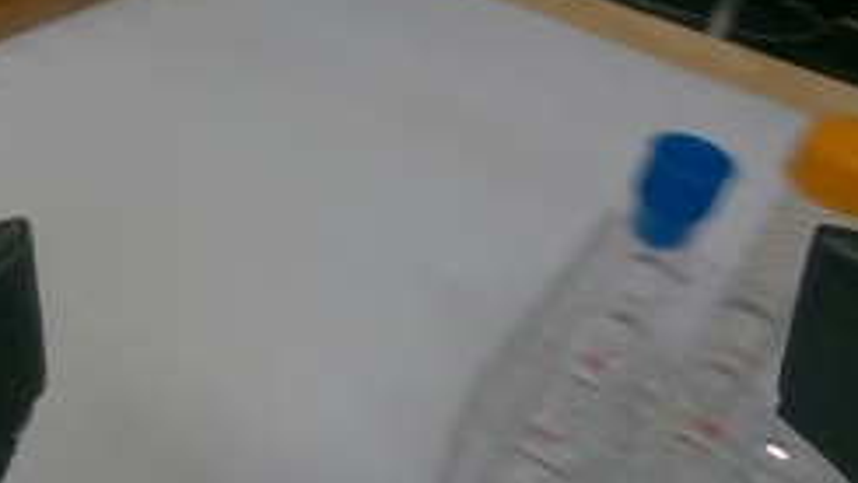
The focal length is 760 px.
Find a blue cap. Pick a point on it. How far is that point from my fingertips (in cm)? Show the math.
Where the fingertips would meet: pixel (391, 264), depth ≈ 11.2 cm
Blue cap: pixel (684, 173), depth ≈ 14.0 cm
Ahead = object depth - fingertip depth = 14.0 - 11.2 = 2.8 cm
Right of the fingertips ≈ 5.7 cm
Down from the fingertips ≈ -1.5 cm
Total distance = √(ahead² + right² + down²) = √(2.8² + 5.7² + (-1.5)²) = 6.5 cm
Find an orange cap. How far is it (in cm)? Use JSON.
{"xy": [856, 162], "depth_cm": 13.9}
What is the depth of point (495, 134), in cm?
35.0
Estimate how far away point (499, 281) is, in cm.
27.9
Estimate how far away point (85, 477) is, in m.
0.21
